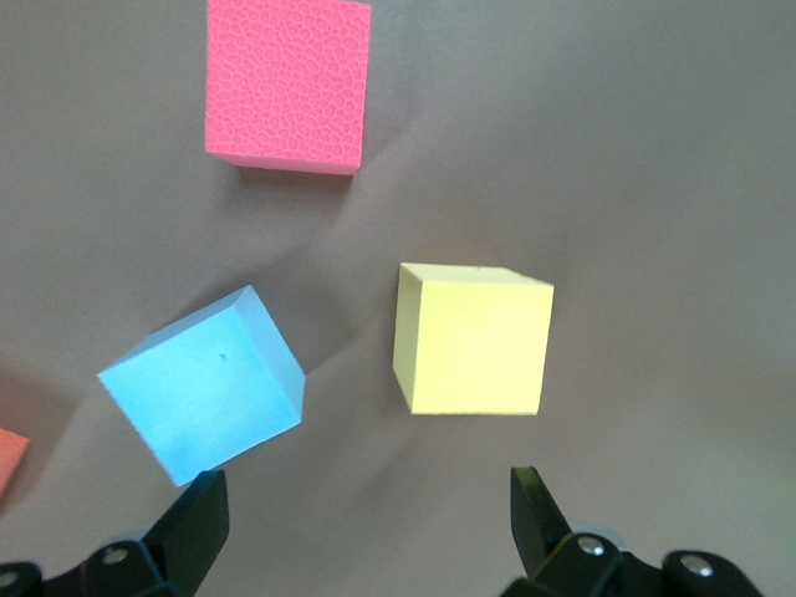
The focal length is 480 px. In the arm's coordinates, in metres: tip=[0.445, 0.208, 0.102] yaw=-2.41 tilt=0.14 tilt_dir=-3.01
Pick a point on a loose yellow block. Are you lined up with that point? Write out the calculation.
Loose yellow block: pixel (473, 340)
Where the gripper would land: (357, 370)
Error right in the picture ≈ 0.050 m
Error up in the picture ≈ 0.032 m
Picture right, in the arm's axes = (cos(yaw), sin(yaw)) = (cos(-2.41), sin(-2.41)) = (-0.744, -0.668)
Picture up, in the arm's axes = (-sin(yaw), cos(yaw)) = (0.668, -0.744)
Move = error right × picture right + error up × picture up = 0.050 × (-0.744, -0.668) + 0.032 × (0.668, -0.744) = (-0.016, -0.057) m
New position = tip + move = (0.445, 0.208) + (-0.016, -0.057) = (0.429, 0.151) m
Length of the move = √((-0.016)² + (-0.057)²) = 0.059 m
Lined up (within 0.02 m)? 0.059 ≥ 0.02, so no
